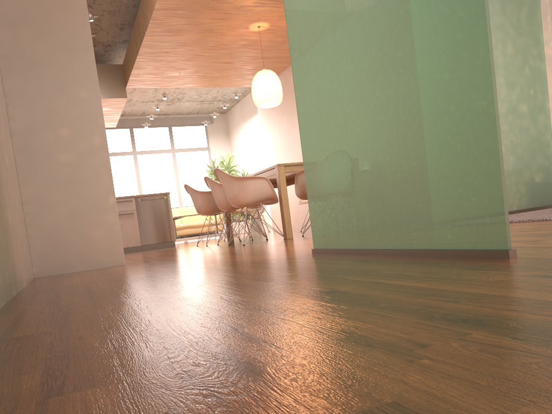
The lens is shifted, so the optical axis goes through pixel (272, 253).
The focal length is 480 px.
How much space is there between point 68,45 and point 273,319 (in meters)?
3.84

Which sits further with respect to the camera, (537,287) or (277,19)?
(277,19)

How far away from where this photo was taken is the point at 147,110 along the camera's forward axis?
39.7ft

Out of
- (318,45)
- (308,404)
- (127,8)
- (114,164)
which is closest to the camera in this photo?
(308,404)

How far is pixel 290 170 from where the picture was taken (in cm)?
514

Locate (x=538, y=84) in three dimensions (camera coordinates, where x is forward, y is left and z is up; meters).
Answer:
(4.56, -2.55, 1.62)

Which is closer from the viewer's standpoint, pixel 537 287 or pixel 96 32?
pixel 537 287

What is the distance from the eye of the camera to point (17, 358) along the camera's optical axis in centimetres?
97

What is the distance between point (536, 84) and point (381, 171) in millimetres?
3464

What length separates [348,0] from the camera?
2.09 metres

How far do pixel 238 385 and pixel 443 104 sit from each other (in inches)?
55.6

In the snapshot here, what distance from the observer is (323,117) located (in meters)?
2.42

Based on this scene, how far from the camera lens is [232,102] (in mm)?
12291

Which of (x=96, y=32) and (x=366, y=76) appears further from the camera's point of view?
(x=96, y=32)

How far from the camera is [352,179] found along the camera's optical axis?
2257 millimetres

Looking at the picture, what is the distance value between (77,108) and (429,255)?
3317 millimetres

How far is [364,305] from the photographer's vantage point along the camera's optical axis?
1.06 meters

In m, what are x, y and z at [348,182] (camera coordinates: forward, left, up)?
(2.30, -0.37, 0.34)

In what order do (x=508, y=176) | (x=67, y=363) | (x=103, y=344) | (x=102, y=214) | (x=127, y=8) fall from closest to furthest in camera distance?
(x=67, y=363)
(x=103, y=344)
(x=102, y=214)
(x=508, y=176)
(x=127, y=8)

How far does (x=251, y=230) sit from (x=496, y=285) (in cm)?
1188

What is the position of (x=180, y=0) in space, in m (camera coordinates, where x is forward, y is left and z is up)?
(5.34, 1.03, 2.83)

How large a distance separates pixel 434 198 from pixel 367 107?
55 cm

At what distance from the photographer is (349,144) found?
224cm
